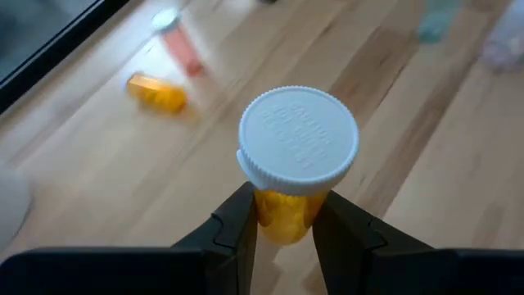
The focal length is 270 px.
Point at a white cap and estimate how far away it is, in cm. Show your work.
Pixel: (299, 129)
Endpoints: (239, 135), (357, 146)
Apparent size = √((357 - 239)² + (146 - 135)²) = 119 px
Real size ≈ 2.7 cm
Distance = focal length · real size / apparent size = 270 · 2.7 / 119 = 6.1 cm
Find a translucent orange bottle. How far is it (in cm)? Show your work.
Pixel: (168, 27)
Endpoints: (167, 49), (188, 38)
Apparent size = √((188 - 167)² + (49 - 38)²) = 24 px
Real size ≈ 2.1 cm
Distance = focal length · real size / apparent size = 270 · 2.1 / 24 = 23.6 cm
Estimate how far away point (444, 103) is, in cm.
20.7
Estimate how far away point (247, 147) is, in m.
0.061
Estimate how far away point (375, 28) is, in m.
0.255
